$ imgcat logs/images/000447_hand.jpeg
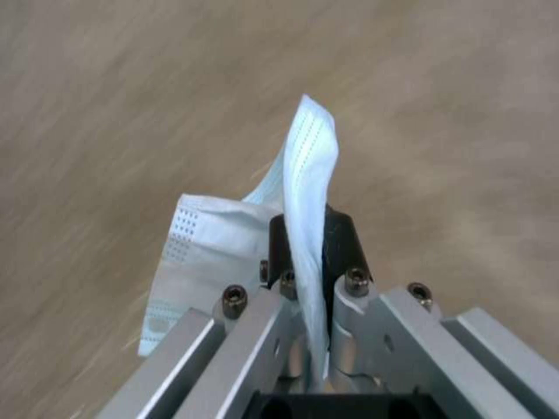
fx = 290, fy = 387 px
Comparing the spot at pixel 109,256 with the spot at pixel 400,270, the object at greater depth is the spot at pixel 400,270.
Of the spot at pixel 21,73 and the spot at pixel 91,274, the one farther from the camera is the spot at pixel 21,73.
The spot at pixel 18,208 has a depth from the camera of 0.24 m.
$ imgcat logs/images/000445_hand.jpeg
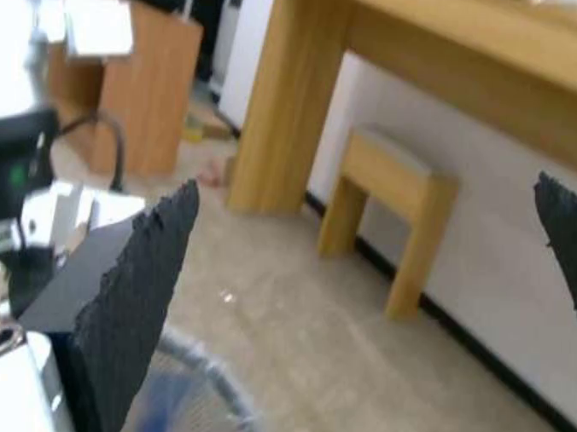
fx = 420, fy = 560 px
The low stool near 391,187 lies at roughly 1.41 m from the camera.
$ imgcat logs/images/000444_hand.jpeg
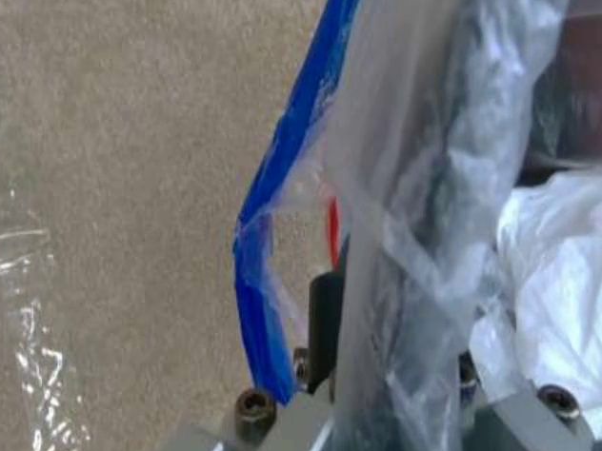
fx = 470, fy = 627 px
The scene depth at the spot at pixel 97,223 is 0.43 m.
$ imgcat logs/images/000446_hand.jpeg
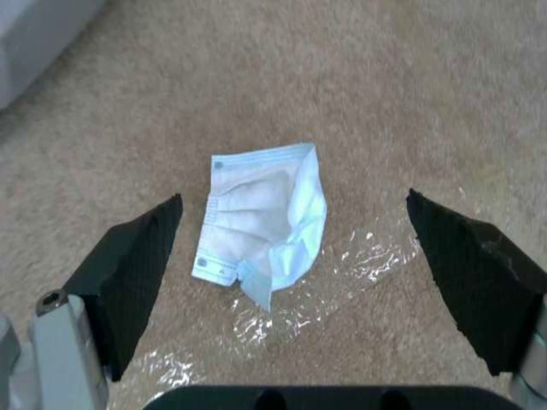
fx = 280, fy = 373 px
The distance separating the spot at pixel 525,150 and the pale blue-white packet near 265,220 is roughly 0.37 m.
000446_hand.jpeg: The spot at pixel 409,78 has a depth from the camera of 0.37 m.
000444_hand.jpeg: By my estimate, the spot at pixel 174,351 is 0.43 m from the camera.
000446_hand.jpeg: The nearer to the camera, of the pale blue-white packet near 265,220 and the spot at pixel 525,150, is the pale blue-white packet near 265,220.
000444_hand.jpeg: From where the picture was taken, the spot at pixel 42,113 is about 0.42 m away.
